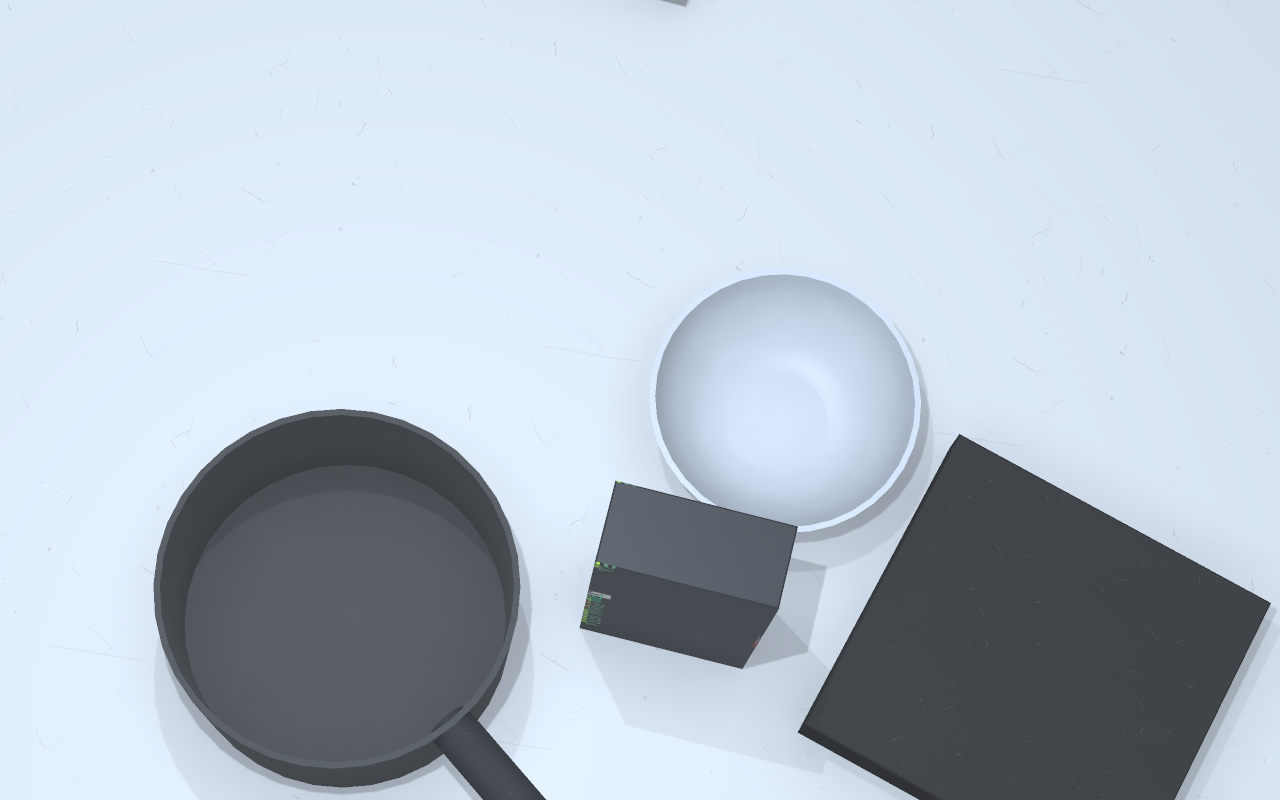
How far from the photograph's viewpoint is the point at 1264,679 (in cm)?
139.6

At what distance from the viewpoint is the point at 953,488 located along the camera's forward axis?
4.527 ft

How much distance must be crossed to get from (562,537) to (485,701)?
10.6cm

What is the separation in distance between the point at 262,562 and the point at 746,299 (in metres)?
0.28

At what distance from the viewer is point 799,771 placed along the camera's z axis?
1.37 metres

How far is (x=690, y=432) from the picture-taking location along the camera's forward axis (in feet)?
4.59

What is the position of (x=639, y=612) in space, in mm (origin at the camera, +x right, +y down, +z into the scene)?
(0, 101, 1304)

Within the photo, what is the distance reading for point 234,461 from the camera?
1.31m

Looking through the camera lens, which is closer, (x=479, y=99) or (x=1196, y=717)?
(x=1196, y=717)

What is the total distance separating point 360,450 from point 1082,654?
0.37m

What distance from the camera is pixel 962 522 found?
1.38 m

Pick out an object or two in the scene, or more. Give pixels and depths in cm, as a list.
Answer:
- box [687, 575]: 122.1 cm

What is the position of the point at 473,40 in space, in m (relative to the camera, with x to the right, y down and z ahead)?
(-0.088, -0.190, 1.457)

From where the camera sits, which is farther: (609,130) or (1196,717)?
(609,130)

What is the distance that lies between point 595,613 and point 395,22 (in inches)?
13.56

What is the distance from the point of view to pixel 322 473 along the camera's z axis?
1389mm

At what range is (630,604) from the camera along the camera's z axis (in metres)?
1.29
